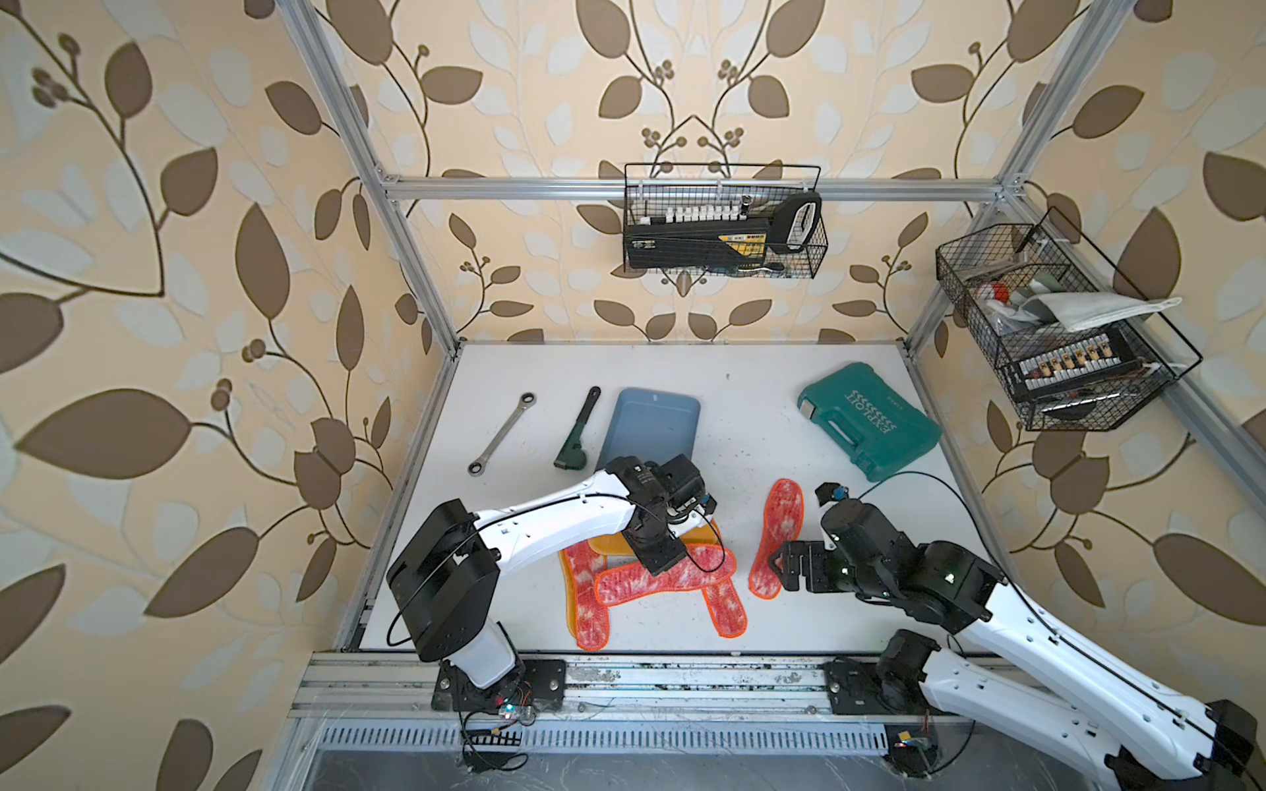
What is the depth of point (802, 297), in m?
1.159
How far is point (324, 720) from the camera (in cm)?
72.9
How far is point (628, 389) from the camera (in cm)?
111.3
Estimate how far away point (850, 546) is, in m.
0.566
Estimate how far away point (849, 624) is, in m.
0.820
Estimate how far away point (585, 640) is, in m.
0.791
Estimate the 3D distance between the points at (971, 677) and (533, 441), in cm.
82.9
